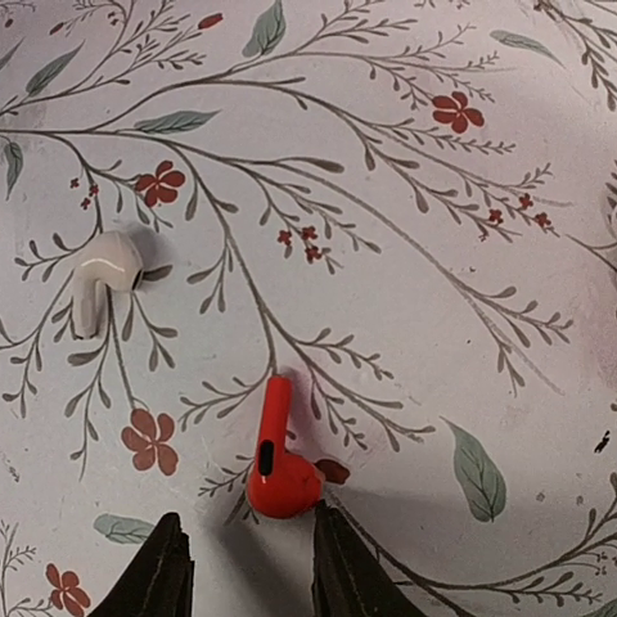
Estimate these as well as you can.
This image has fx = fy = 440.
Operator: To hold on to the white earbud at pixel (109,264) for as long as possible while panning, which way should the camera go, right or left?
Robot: Left.
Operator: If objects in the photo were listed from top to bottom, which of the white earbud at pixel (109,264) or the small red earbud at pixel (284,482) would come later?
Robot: The small red earbud.
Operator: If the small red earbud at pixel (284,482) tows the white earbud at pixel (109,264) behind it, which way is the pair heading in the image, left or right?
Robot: Right.
